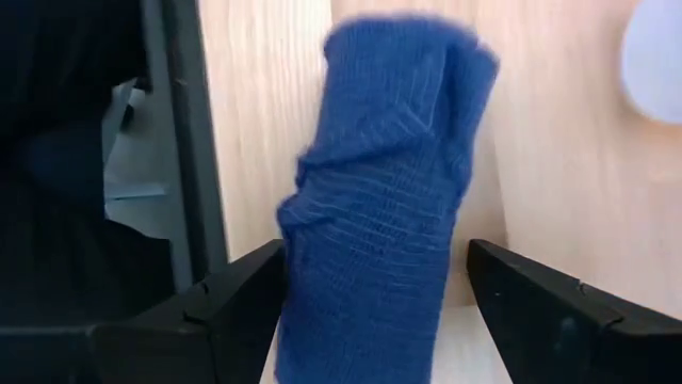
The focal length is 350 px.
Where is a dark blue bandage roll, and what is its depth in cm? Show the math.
Location: (384, 202)
Edge pixels: (296, 186), (455, 220)
Size in the image = sqrt((455 - 296)^2 + (220 - 186)^2) = 163 px
Real size: about 4.0 cm
Distance from the camera = focal length * real size / size in the image = 350 * 4.0 / 163 = 8.6 cm
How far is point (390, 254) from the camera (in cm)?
8.1
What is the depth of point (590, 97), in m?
0.104
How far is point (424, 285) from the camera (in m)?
0.083
